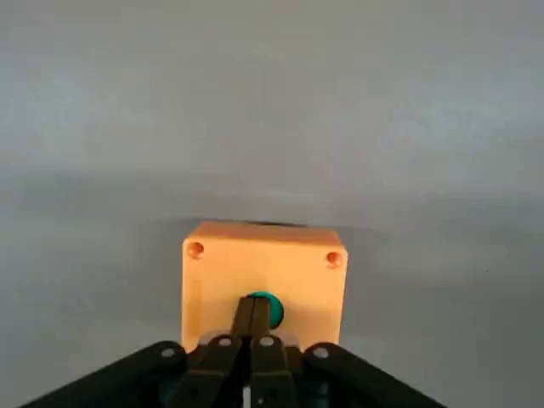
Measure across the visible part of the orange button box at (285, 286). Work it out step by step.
True span ≈ 8.3 cm
Edge pixels: (182, 286), (344, 286)
Apparent span = 344 - 182 = 162 px
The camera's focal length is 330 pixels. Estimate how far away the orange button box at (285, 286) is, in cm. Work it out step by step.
Distance from the camera = focal length * true span / apparent span = 330 * 8.3 / 162 = 16.9 cm
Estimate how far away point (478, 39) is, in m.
0.213
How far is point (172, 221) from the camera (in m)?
0.229
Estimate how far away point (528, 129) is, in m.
0.220
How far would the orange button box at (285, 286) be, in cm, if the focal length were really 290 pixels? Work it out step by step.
Distance from the camera = focal length * true span / apparent span = 290 * 8.3 / 162 = 14.9 cm
